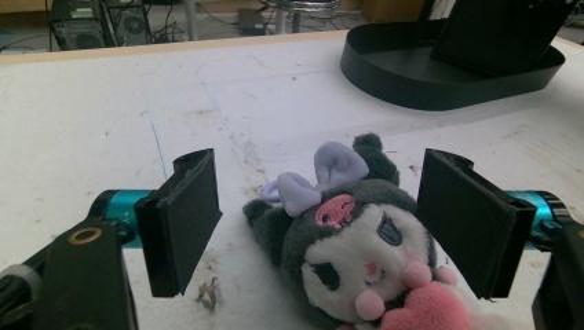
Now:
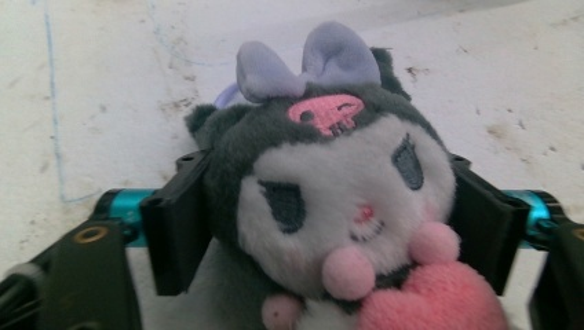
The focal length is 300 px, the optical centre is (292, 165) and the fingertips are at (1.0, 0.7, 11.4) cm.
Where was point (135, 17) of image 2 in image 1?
[214, 126]
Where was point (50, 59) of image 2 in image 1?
[160, 156]
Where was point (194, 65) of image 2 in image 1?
[263, 161]
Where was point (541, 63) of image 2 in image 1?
[499, 164]
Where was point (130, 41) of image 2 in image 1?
[214, 144]
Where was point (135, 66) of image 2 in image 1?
[221, 162]
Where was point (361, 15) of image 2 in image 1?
[372, 128]
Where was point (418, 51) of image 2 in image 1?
[415, 154]
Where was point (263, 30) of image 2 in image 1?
[306, 138]
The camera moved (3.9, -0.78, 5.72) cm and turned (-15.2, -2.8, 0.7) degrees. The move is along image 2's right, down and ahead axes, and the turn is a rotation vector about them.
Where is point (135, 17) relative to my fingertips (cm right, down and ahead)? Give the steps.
In image 1: (214, 126)
Lens distortion: small
Corrected for the turn = (214, 126) rotated by (15.2, 2.8, -0.7) degrees = (223, 42)
Shift in x = 223 − 135 = 88 px
Pixels from centre = 223 − 292 = -69 px
Depth = (focal length × move right − pixels from centre × move ahead) / shift = (300 × 3.9 − (-69) × 5.72) / 88 = (1170 − (-394.68)) / 88 = 1564.68 / 88 = 17.8 cm
Right of the camera = (x − centre x) × depth / focal length = (135 − 292) × 17.8 / 300 = -9.3 cm
Down from the camera = (y − centre y) × depth / focal length = (17 − 165) × 17.8 / 300 = -8.8 cm
From the fingertips = (right, down, depth) − fingertips = (-9.3, -8.8, 17.8) − (1.0, 0.7, 11.4) = (-10.3, -9.5, 6.4) cm
Is that point where the fingertips would close? no
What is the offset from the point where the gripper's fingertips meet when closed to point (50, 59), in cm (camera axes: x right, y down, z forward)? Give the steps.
In image 1: (160, 156)
Lens distortion: small
Corrected for the turn = (160, 156) rotated by (15.2, 2.8, -0.7) degrees = (171, 76)
Shift in x = 171 − 50 = 121 px
Pixels from centre = 171 − 292 = -121 px
Depth = (focal length × move right − pixels from centre × move ahead) / shift = (300 × 3.9 − (-121) × 5.72) / 121 = (1170 − (-692.12)) / 121 = 1862.12 / 121 = 15.4 cm
Right of the camera ≈ -12.6 cm
Down from the camera ≈ -5.5 cm
From the fingertips = (right, down, depth) − fingertips = (-12.6, -5.5, 15.4) − (1.0, 0.7, 11.4) = (-13.6, -6.2, 4.0) cm
Is that point where the fingertips would close? no
